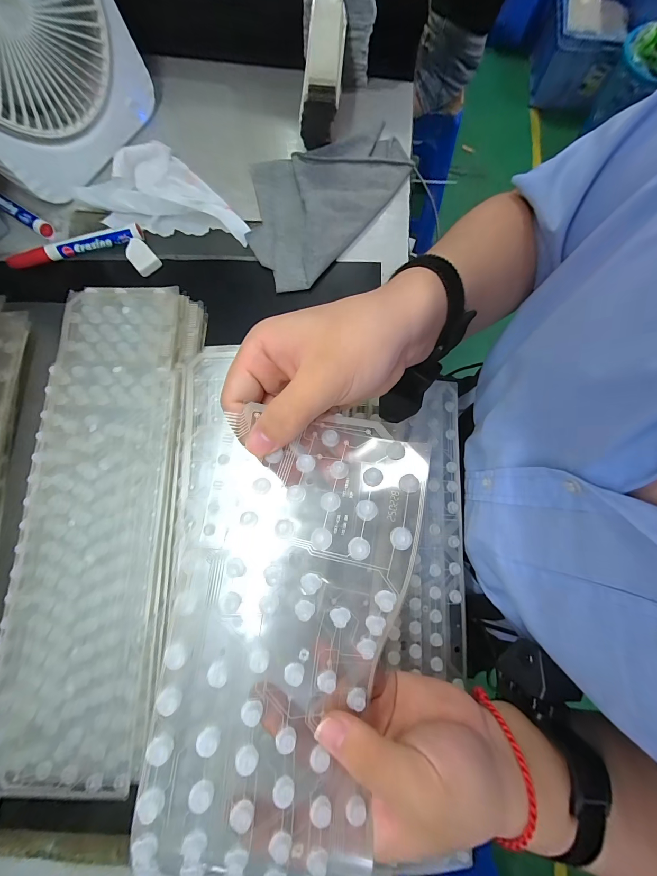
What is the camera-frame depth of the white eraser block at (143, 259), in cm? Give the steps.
Opposite edges: (128, 242), (155, 272)
True size across the view: about 4.3 cm
Size in the image = sqrt((155 - 128)^2 + (272 - 242)^2) = 40 px
Focal length: about 320 px
Distance from the camera = focal length * true size / size in the image = 320 * 4.3 / 40 = 34.4 cm
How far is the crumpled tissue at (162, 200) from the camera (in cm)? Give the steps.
Opposite edges: (137, 144), (244, 246)
True size across the view: about 15.9 cm
Size in the image = sqrt((244 - 137)^2 + (246 - 144)^2) = 148 px
Distance from the camera = focal length * true size / size in the image = 320 * 15.9 / 148 = 34.4 cm
